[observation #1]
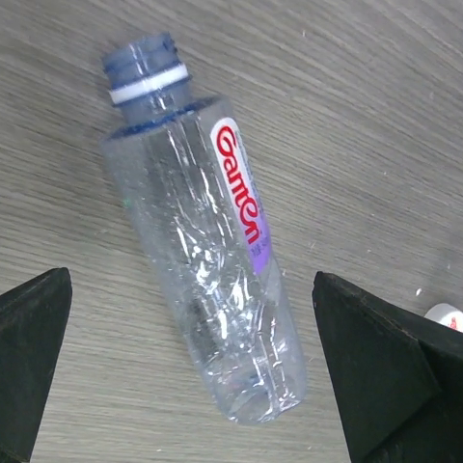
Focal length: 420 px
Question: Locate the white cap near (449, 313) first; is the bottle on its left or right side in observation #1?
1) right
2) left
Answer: 2)

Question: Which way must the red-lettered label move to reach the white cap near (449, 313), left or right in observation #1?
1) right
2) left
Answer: 1)

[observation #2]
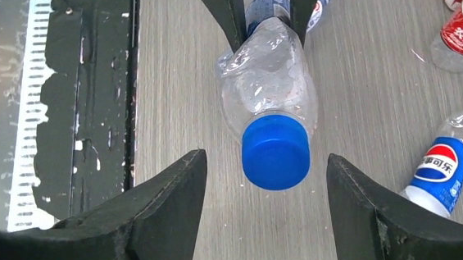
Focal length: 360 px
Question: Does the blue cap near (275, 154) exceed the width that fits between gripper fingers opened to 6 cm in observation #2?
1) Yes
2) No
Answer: 2)

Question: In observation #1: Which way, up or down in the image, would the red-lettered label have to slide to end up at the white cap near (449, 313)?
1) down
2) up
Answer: 1)

